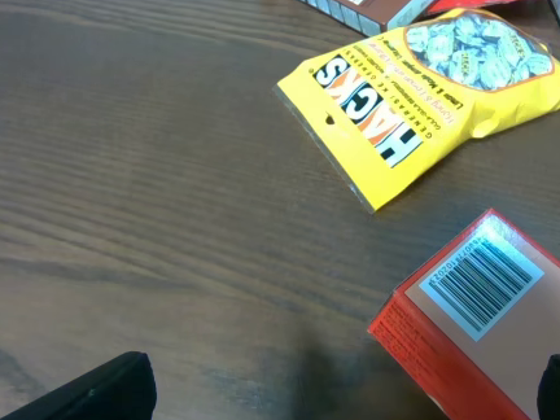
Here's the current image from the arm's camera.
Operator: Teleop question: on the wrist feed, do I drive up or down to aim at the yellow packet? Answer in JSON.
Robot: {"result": "up"}
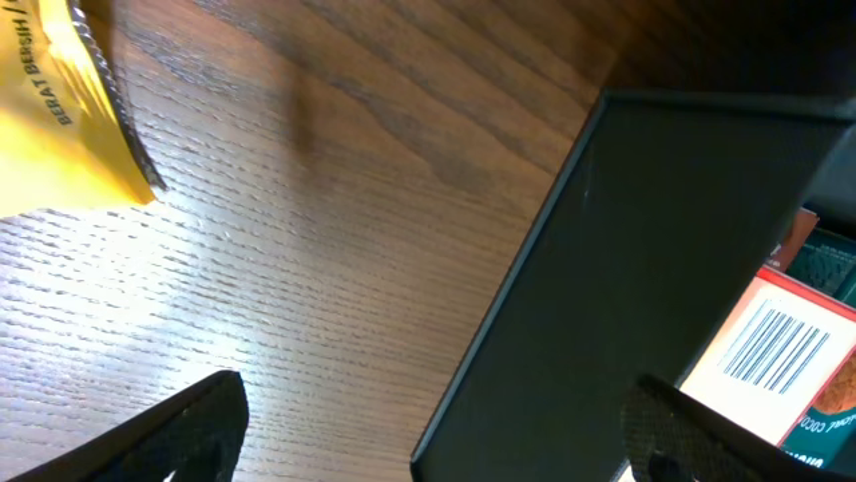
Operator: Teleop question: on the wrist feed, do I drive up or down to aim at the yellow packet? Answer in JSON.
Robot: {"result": "up"}
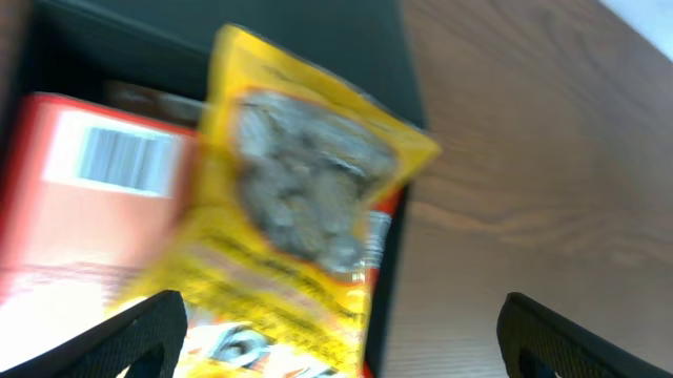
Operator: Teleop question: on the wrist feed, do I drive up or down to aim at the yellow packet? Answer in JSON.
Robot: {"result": "up"}
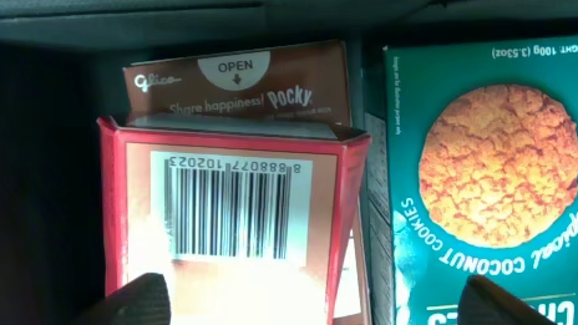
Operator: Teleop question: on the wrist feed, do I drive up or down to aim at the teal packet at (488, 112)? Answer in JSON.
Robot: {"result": "up"}
